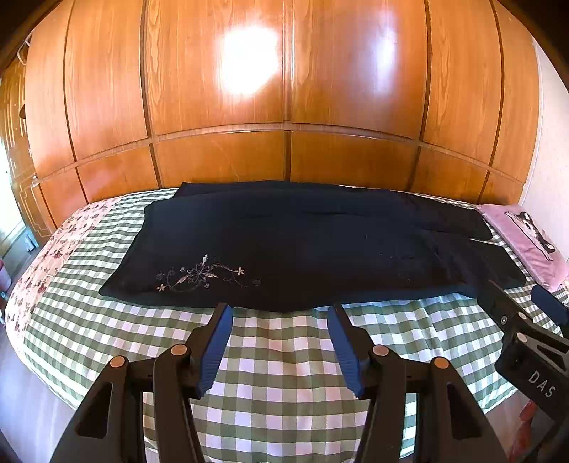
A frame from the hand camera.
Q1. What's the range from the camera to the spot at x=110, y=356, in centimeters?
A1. 17.5 cm or so.

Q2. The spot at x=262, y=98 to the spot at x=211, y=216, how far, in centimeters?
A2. Close to 30.8 cm.

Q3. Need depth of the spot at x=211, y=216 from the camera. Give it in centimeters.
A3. Approximately 37.1 cm.

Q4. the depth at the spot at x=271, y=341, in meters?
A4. About 0.213 m.

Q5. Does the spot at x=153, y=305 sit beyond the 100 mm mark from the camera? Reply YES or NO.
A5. YES

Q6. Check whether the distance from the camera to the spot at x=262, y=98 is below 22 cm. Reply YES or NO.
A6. NO

